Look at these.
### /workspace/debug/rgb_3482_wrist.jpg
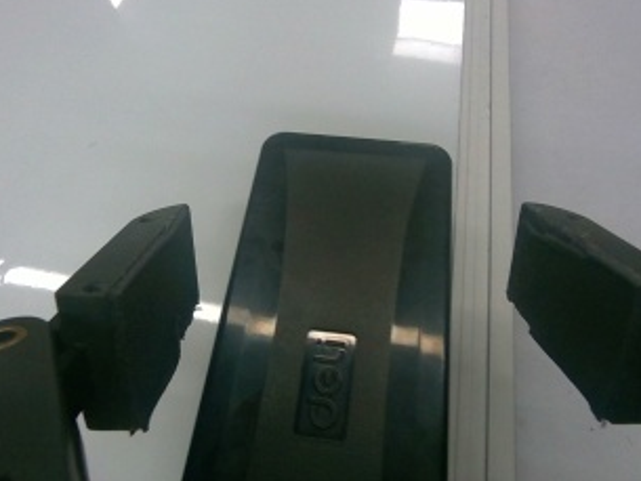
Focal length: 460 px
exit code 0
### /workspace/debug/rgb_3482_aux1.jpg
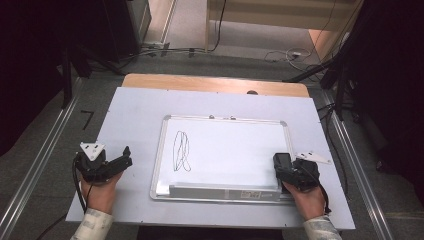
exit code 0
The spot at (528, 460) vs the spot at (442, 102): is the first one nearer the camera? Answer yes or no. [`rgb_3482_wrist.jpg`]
yes
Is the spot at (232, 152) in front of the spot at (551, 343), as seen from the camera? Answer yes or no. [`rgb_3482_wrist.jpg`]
no
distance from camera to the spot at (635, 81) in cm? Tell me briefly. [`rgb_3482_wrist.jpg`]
Close to 18.5 centimetres.
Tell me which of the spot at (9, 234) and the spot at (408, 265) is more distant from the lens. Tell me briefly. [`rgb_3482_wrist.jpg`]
Farther: the spot at (9, 234)
